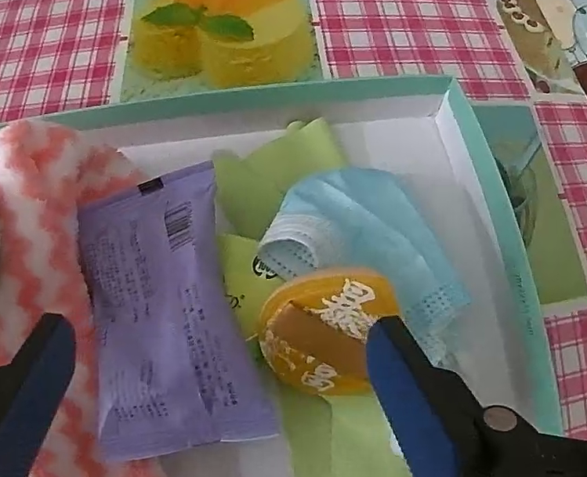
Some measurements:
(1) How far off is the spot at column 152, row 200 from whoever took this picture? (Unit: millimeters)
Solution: Close to 177 mm.
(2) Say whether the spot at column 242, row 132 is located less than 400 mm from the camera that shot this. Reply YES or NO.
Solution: YES
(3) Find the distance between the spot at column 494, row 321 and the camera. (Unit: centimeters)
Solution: It's 20.1 cm away.
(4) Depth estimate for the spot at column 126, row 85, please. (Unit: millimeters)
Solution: The spot at column 126, row 85 sits about 247 mm away.
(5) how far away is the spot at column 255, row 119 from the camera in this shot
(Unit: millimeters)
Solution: Maybe 226 mm.
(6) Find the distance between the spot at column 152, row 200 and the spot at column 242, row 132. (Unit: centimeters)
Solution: 7.2 cm or so.
